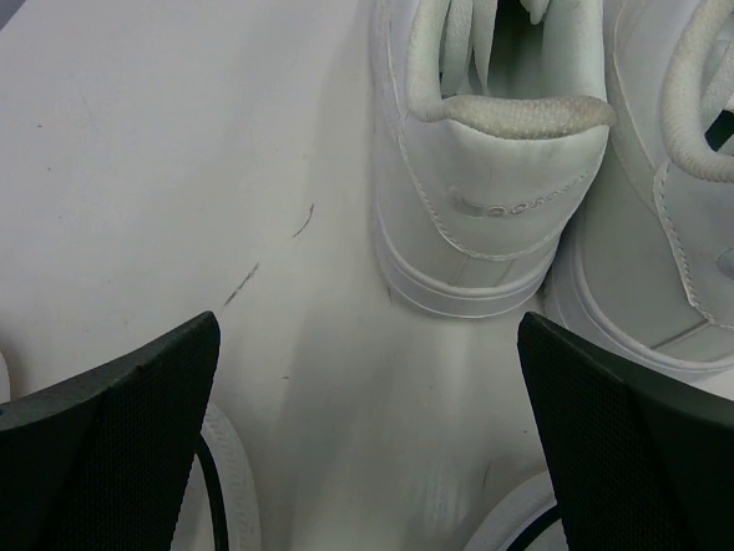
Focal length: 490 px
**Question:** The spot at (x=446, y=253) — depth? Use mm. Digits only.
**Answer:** 157

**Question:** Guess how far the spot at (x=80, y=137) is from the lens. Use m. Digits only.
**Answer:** 0.25

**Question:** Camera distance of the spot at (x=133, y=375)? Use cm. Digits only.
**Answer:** 10

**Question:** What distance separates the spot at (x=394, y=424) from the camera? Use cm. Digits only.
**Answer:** 19

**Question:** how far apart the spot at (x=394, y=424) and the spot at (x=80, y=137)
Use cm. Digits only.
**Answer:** 21

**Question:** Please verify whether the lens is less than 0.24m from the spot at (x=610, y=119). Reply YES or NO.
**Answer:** YES

